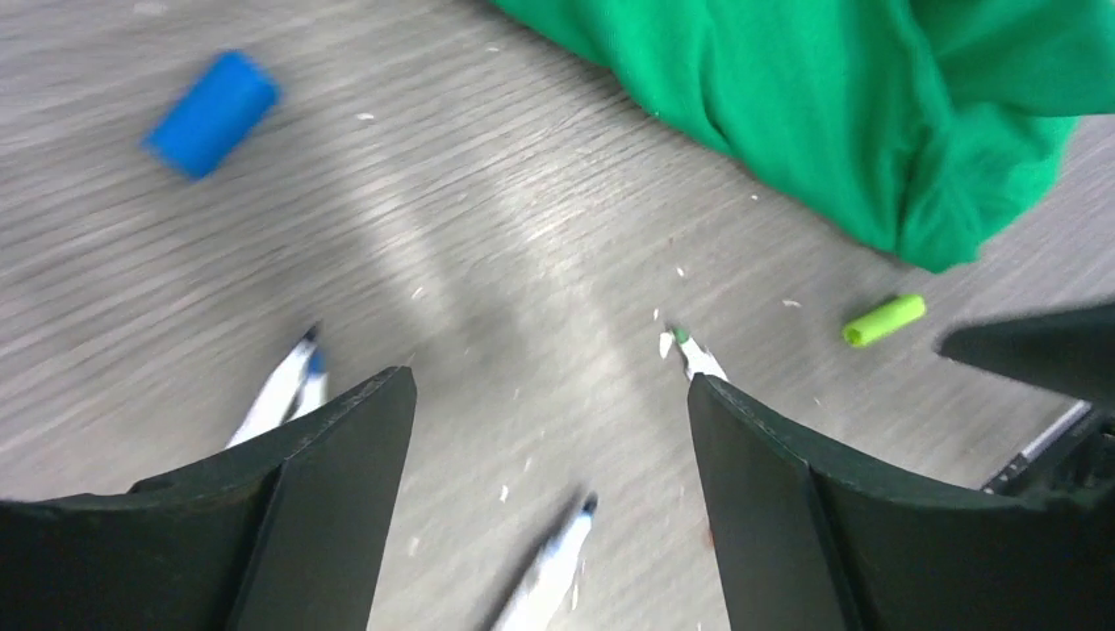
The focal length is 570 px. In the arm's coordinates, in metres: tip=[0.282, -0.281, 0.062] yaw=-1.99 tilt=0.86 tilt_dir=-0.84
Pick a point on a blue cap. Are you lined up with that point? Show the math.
Blue cap: pixel (222, 108)
Spot straight below the gripper: (491, 358)
Gap right in the image: about -0.073 m
Gap up in the image: about 0.070 m
Image right, in the arm's axes = (cos(yaw), sin(yaw)) = (cos(-1.99), sin(-1.99)) = (-0.407, -0.913)
Image up, in the arm's axes = (-sin(yaw), cos(yaw)) = (0.913, -0.407)
Move = gap right * image right + gap up * image up = -0.073 * (-0.407, -0.913) + 0.070 * (0.913, -0.407) = (0.094, 0.038) m
New position = tip + move = (0.282, -0.281) + (0.094, 0.038) = (0.376, -0.243) m
Length of the move = sqrt(0.094^2 + 0.038^2) = 0.101 m
Lined up (within 0.02 m)? 0.101 >= 0.02, so no
